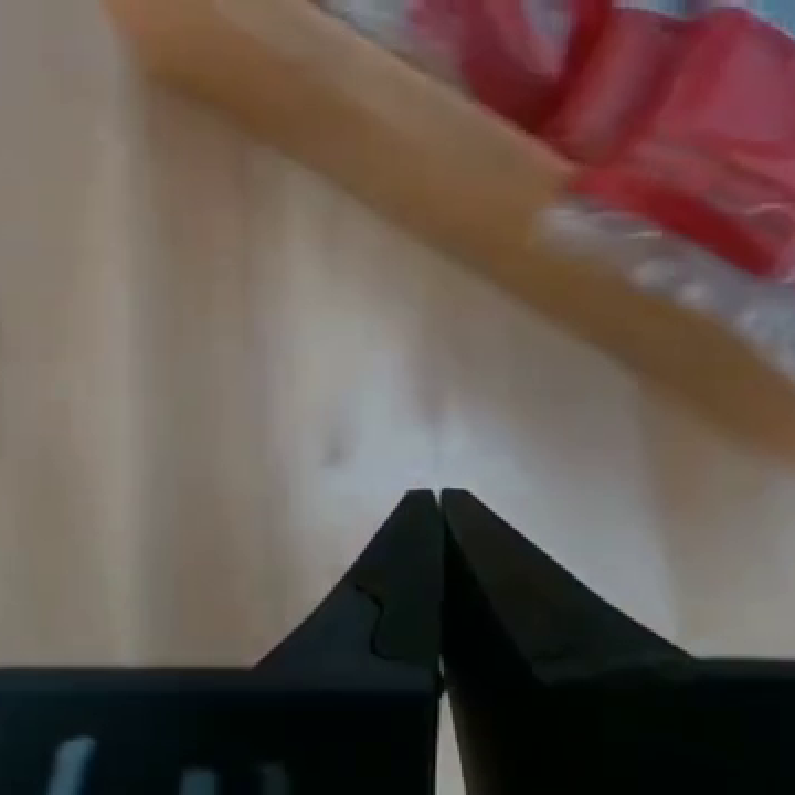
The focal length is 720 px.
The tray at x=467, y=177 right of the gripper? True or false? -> true
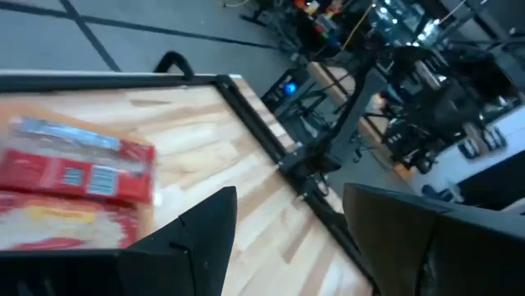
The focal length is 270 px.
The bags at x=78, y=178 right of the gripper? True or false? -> false
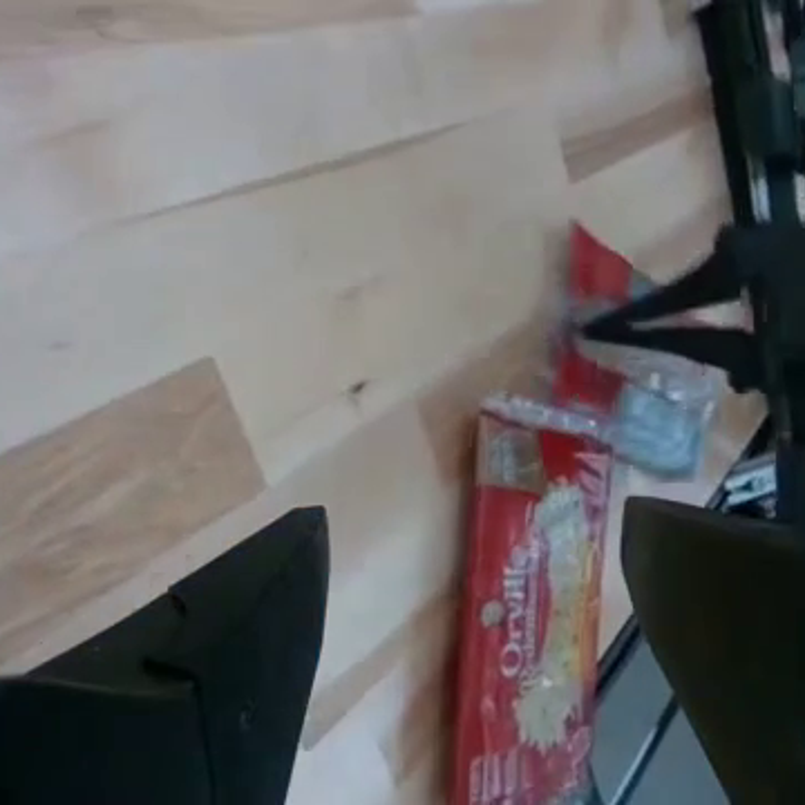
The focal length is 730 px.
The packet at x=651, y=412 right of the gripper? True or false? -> true
